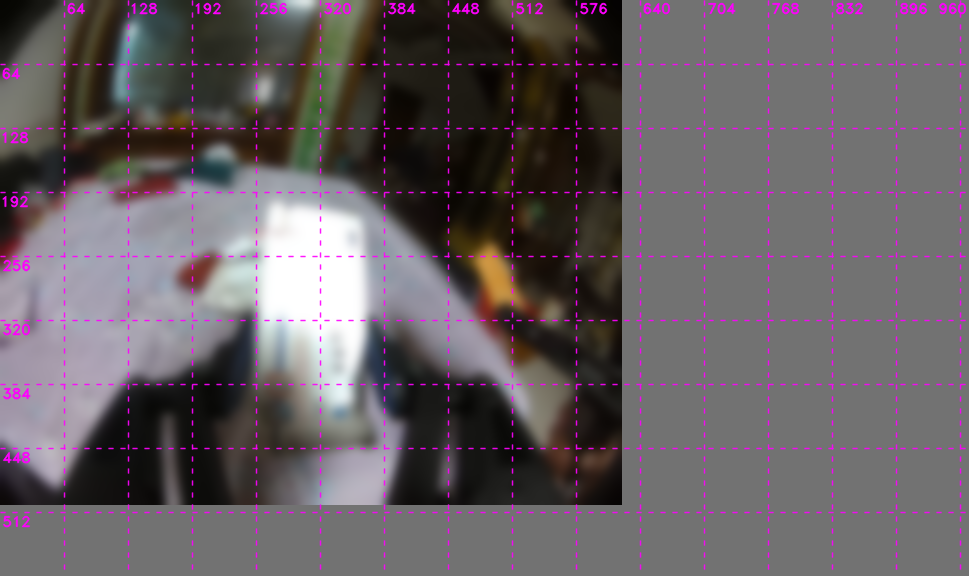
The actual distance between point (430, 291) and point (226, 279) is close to 34 cm.
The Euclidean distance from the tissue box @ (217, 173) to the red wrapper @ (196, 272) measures 38 cm.
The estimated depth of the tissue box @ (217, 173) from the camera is 56 cm.
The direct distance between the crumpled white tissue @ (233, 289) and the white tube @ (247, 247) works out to 9 cm.
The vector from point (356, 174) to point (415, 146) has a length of 159 cm.
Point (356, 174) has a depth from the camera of 424 cm.
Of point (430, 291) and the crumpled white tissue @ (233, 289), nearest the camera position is the crumpled white tissue @ (233, 289).
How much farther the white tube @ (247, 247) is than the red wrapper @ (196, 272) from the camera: 6 cm.
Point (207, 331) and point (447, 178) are 372 cm apart.
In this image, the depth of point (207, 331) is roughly 24 cm.
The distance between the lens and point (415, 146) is 276 cm.
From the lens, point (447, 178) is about 299 cm away.
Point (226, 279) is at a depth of 25 cm.
